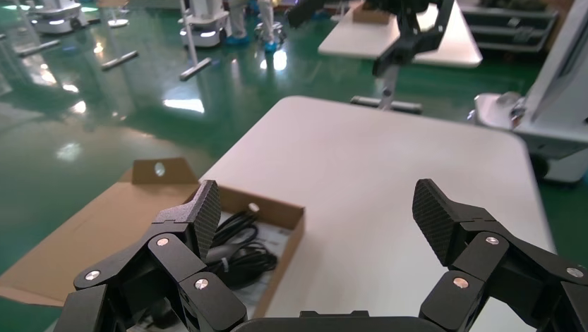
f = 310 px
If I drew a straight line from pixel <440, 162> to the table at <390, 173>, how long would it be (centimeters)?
11.3 cm

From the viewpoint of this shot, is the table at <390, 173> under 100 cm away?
Yes

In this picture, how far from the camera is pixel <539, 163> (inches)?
62.7 in

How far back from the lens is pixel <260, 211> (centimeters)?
49.7 cm

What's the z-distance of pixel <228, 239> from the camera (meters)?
0.483 m

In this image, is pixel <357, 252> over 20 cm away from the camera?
Yes

